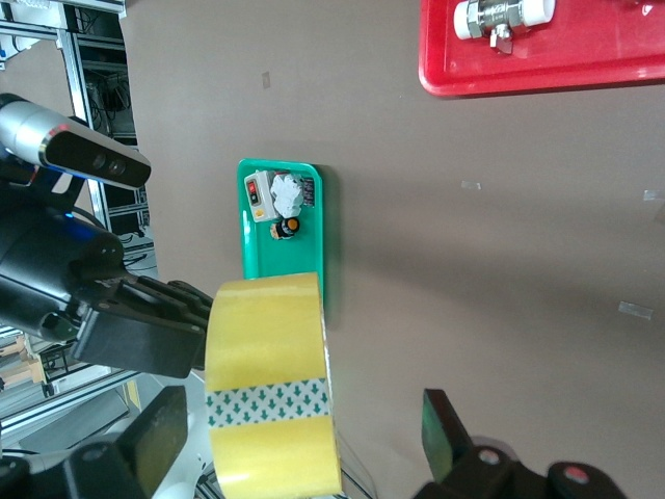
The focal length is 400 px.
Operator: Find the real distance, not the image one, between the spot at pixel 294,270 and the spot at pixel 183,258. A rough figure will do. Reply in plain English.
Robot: Looks like 0.56 m.
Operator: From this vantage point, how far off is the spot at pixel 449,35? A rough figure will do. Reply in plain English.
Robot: Around 0.53 m.
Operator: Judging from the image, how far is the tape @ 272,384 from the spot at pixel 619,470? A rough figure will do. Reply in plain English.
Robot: About 0.56 m, straight-line.
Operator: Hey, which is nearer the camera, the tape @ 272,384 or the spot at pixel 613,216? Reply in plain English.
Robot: The tape @ 272,384 sits closer.
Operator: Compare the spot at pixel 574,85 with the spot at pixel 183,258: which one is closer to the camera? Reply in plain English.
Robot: It's the spot at pixel 574,85.
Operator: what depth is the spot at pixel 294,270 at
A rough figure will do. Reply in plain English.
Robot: It's 0.87 m away.
